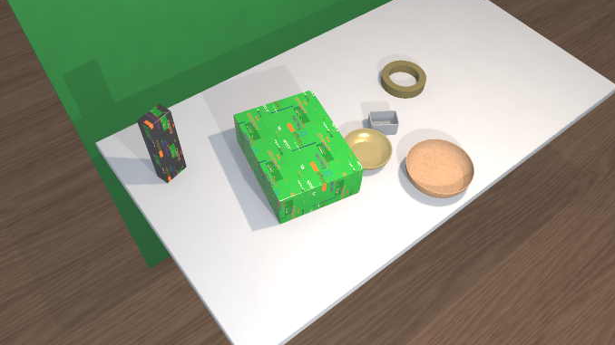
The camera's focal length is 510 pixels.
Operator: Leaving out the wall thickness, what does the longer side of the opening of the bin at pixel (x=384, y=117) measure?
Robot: 6.1 cm
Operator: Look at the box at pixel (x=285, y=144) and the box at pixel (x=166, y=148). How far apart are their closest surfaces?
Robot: 12.4 cm
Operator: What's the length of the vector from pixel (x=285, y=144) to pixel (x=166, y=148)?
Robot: 23.4 cm
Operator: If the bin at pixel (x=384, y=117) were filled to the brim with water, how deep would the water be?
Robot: 3.5 cm
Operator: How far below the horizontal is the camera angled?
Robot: 54 degrees
